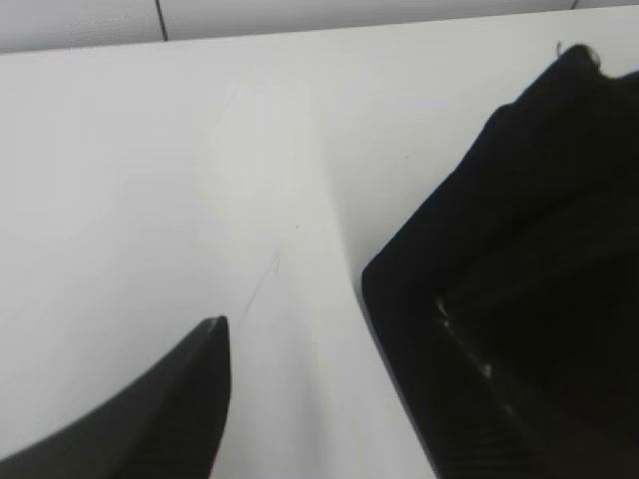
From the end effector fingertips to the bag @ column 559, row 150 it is 8.8 centimeters.
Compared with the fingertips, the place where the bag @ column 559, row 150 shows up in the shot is higher.
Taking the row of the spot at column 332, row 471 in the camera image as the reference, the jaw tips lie above it.
